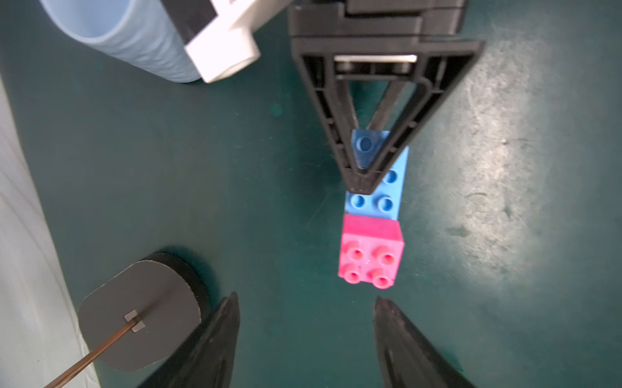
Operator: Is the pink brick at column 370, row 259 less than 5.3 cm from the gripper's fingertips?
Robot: yes
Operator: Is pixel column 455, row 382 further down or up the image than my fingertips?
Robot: down
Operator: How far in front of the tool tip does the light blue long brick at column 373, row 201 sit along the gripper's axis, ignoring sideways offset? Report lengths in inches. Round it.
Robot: 2
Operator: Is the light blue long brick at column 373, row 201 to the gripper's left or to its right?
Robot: right
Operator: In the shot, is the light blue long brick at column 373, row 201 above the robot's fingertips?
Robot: yes
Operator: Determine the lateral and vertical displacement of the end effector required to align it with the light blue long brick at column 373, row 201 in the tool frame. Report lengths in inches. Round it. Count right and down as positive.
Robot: [2, -1]
